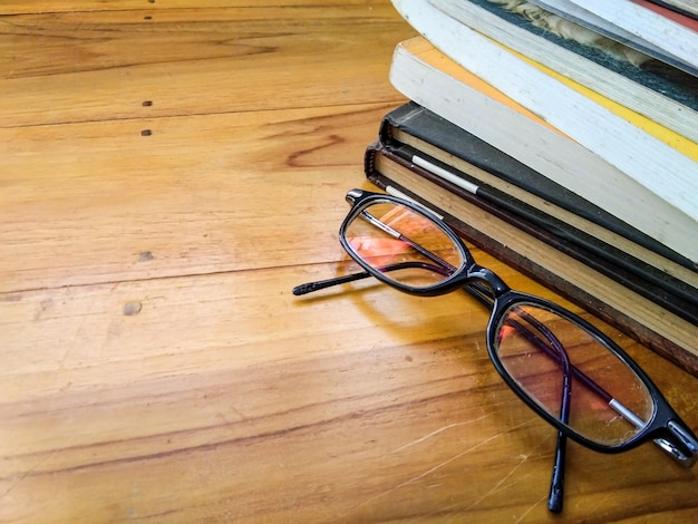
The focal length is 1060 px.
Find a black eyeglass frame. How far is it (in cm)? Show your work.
Location: (503, 300)
Edge pixels: (349, 200), (697, 457)
Apparent size = sqrt((697 - 349)^2 + (457 - 200)^2) = 433 px
Physical size ≈ 11.7 cm
Depth = focal length * physical size / apparent size = 1060 * 11.7 / 433 = 28.6 cm
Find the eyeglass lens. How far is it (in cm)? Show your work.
Location: (585, 370)
Edge pixels: (501, 317), (640, 429)
Apparent size = sqrt((640 - 501)^2 + (429 - 317)^2) = 179 px
Physical size ≈ 5.1 cm
Depth = focal length * physical size / apparent size = 1060 * 5.1 / 179 = 30.2 cm
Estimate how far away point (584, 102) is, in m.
0.300
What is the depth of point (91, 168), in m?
0.357
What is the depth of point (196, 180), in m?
0.356
